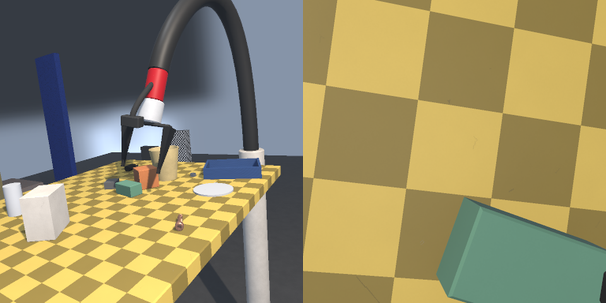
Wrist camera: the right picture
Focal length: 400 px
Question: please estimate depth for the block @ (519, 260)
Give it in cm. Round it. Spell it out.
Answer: Sixteen centimetres.

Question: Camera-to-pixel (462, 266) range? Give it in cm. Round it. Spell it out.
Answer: Fifteen centimetres.

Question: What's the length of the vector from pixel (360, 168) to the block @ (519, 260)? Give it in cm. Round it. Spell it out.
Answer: Eight centimetres.

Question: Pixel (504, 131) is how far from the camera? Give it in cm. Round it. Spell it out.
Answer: Nineteen centimetres.

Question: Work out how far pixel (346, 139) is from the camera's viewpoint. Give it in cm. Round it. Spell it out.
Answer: Seventeen centimetres.

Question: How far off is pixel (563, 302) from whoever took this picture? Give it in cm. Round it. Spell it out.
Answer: Sixteen centimetres.

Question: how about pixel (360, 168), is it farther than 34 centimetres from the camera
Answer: No.

